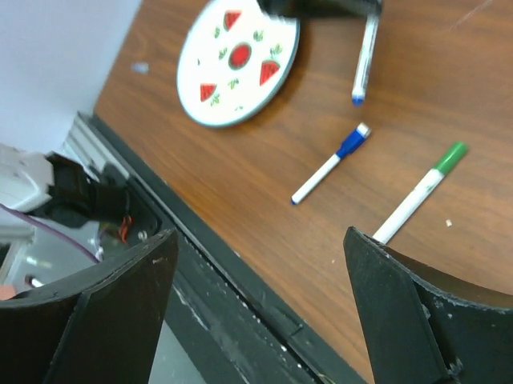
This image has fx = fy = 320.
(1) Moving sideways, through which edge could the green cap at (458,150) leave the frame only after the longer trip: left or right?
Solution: left
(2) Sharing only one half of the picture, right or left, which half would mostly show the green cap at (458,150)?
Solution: right
